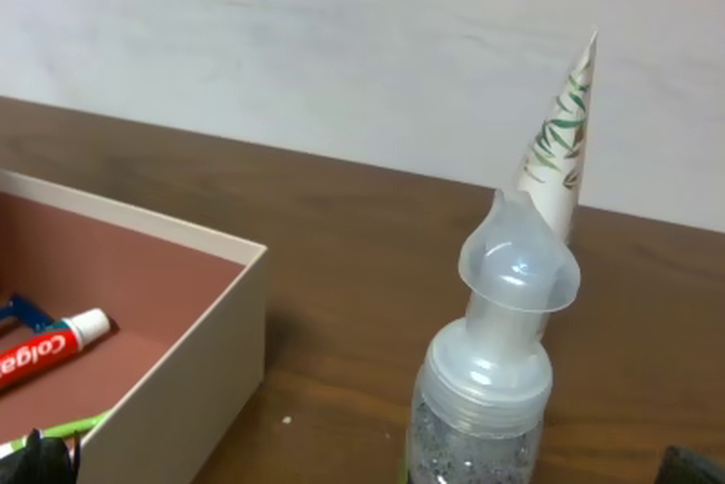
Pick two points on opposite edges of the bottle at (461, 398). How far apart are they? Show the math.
Real size: about 3.9 cm
Endpoints: (416, 387), (541, 418)
Size in pixels = sqrt((541 - 416)^2 + (418 - 387)^2) = 129 px
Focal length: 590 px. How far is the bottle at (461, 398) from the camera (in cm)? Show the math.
Distance from the camera = focal length * real size / size in pixels = 590 * 3.9 / 129 = 17.8 cm
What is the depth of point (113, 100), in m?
0.63
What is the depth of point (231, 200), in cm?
52.1
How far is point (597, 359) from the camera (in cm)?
39.8
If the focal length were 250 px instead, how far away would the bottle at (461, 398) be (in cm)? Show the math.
Distance from the camera = focal length * real size / size in pixels = 250 * 3.9 / 129 = 7.6 cm
